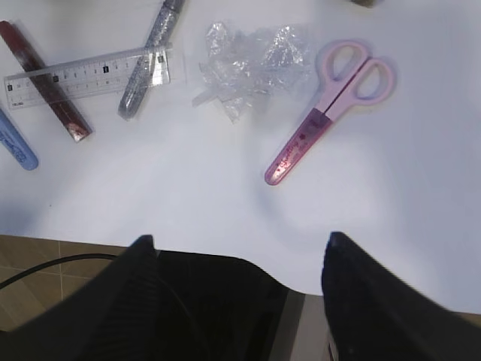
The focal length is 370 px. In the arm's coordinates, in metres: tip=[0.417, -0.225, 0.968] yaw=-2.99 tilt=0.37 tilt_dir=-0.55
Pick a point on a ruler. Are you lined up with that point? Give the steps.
Ruler: at (102, 74)
Spot straight below the gripper: (298, 159)
Gap right in the image ≈ -0.165 m
Gap up in the image ≈ 0.065 m
Image right, in the arm's axes = (cos(yaw), sin(yaw)) = (cos(-2.99), sin(-2.99)) = (-0.989, -0.151)
Image up, in the arm's axes = (-sin(yaw), cos(yaw)) = (0.151, -0.989)
Move = gap right * image right + gap up * image up = -0.165 * (-0.989, -0.151) + 0.065 * (0.151, -0.989) = (0.173, -0.039) m
Target = tip + move = (0.417, -0.225) + (0.173, -0.039) = (0.590, -0.264) m
Distance to move = sqrt(0.173^2 + (-0.039)^2) = 0.177 m
Lined up (within 0.02 m)? 0.177 >= 0.02, so no
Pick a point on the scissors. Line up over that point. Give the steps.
Scissors: at (340, 97)
Spot straight below the gripper: (298, 159)
Gap right in the image ≈ 0.028 m
Gap up in the image ≈ 0.047 m
Image right, in the arm's axes = (cos(yaw), sin(yaw)) = (cos(-2.99), sin(-2.99)) = (-0.989, -0.151)
Image up, in the arm's axes = (-sin(yaw), cos(yaw)) = (0.151, -0.989)
Move = gap right * image right + gap up * image up = 0.028 * (-0.989, -0.151) + 0.047 * (0.151, -0.989) = (-0.021, -0.051) m
Target = tip + move = (0.417, -0.225) + (-0.021, -0.051) = (0.396, -0.276) m
Distance to move = sqrt((-0.021)^2 + (-0.051)^2) = 0.055 m
Lined up before the move (within 0.02 m)? 0.055 >= 0.02, so no
